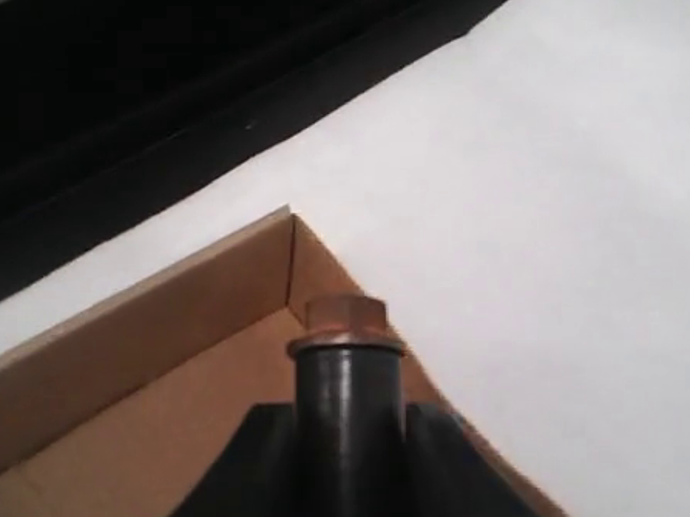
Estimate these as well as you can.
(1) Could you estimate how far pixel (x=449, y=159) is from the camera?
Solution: About 0.304m.
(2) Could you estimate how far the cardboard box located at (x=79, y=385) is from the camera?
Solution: About 0.209m.
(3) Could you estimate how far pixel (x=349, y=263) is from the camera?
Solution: About 0.270m.
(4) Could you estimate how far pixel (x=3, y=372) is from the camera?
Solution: About 0.184m.
